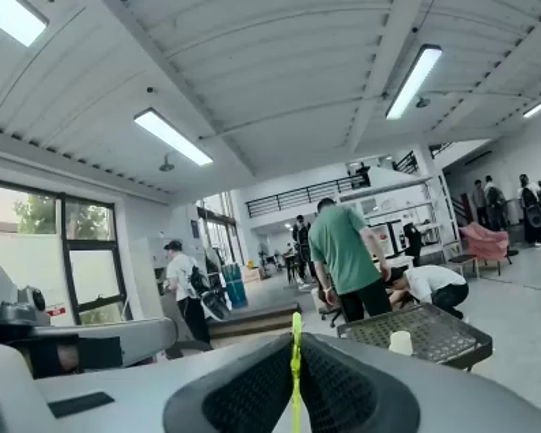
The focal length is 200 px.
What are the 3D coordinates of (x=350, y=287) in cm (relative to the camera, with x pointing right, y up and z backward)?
(57.0, -51.1, -134.5)

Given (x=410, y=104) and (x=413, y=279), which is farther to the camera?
(x=410, y=104)

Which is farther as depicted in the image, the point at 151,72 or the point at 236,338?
the point at 236,338

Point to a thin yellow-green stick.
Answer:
(296,415)

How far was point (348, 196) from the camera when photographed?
3.147 m

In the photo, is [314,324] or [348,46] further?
[314,324]

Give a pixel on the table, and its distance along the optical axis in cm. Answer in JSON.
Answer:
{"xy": [443, 334], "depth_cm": 65.2}

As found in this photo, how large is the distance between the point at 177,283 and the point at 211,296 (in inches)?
18.38

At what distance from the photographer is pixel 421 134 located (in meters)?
3.344

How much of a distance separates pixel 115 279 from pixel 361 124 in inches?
174.72

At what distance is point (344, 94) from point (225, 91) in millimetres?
1392

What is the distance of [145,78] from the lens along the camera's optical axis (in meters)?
1.523

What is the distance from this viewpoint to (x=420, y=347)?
2.102 feet

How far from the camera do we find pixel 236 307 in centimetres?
418.7

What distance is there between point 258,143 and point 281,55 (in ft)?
5.140

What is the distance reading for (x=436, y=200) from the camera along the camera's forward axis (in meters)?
2.894

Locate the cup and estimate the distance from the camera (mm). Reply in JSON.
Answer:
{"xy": [402, 342], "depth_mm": 622}

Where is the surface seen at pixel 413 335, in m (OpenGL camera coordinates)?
(0.676, -0.568, -0.747)

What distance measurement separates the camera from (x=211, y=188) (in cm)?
407.7

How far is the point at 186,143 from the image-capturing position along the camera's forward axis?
2124mm
